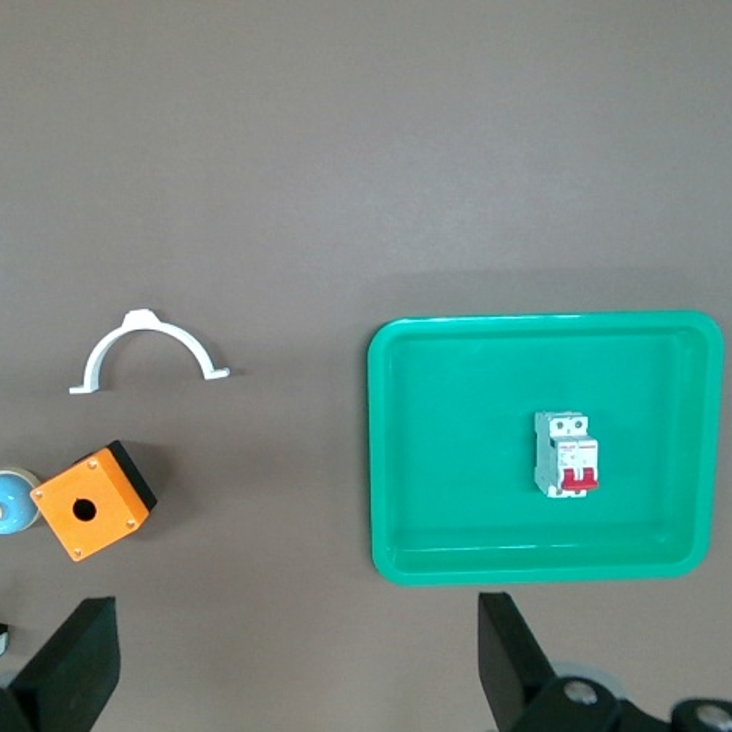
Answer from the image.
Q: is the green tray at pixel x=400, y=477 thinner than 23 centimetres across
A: no
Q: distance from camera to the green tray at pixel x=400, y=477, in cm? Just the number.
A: 62
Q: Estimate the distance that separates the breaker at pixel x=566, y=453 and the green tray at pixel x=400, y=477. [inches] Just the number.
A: 6
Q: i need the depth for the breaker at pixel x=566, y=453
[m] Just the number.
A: 0.55
